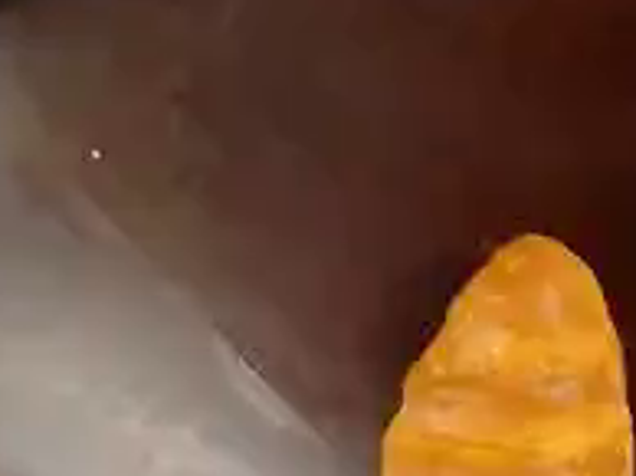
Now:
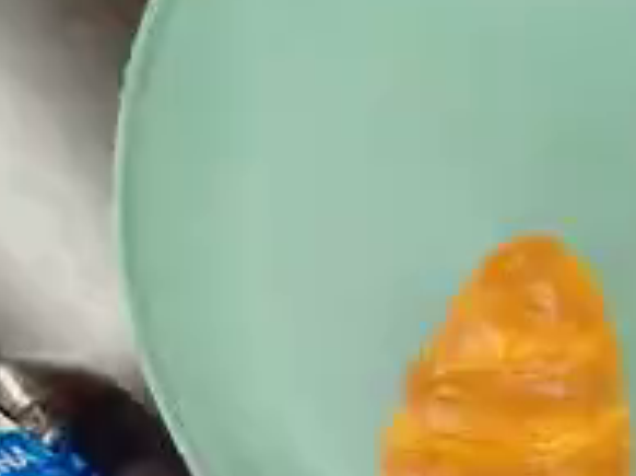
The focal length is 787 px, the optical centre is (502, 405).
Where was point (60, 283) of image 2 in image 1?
out of view
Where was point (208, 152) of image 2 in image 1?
out of view
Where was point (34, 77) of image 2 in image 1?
out of view
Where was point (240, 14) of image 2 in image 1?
out of view
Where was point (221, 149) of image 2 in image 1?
out of view
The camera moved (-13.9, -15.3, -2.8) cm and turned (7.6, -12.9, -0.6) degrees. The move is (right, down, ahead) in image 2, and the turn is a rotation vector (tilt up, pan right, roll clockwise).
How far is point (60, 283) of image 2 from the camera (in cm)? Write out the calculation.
In image 1: out of view, so can't triangulate
Estimated depth ≈ 29.2 cm
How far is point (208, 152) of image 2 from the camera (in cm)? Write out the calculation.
In image 1: out of view, so can't triangulate
Estimated depth ≈ 24.0 cm
